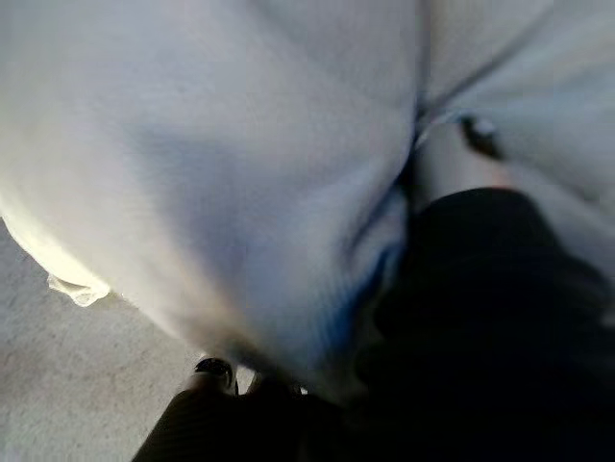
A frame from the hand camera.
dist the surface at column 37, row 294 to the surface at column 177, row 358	139 mm
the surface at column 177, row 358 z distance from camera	311 mm
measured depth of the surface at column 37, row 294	266 mm
